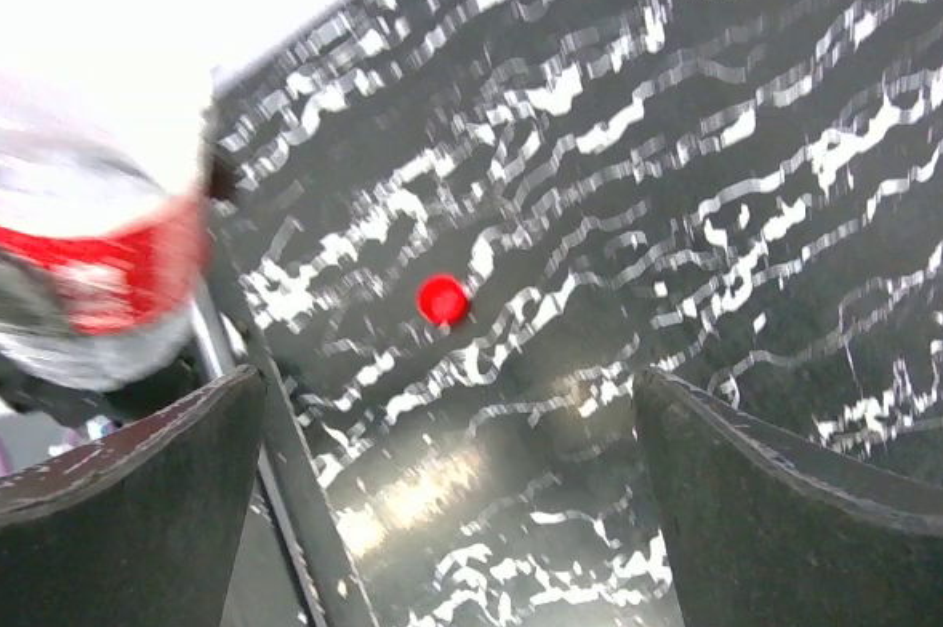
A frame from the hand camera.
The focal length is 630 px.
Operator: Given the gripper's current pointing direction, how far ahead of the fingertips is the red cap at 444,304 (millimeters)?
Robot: 194 millimeters
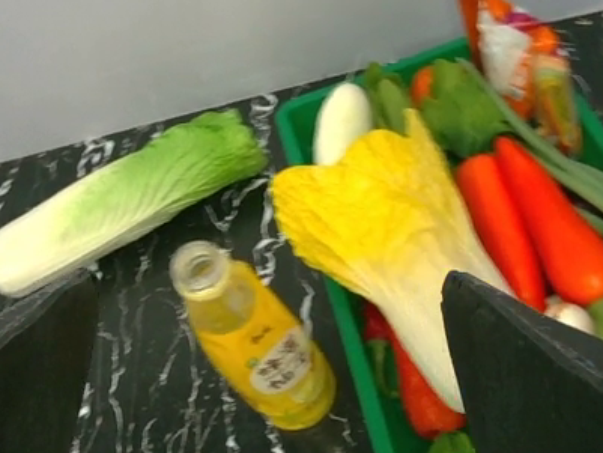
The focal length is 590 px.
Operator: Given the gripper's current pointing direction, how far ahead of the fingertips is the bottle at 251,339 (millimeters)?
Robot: 84 millimeters
